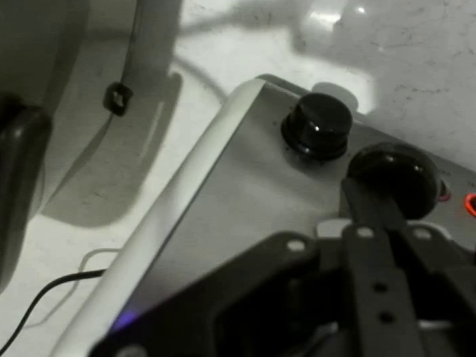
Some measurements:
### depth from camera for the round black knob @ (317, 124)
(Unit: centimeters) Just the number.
20

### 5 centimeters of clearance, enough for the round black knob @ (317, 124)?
Yes.

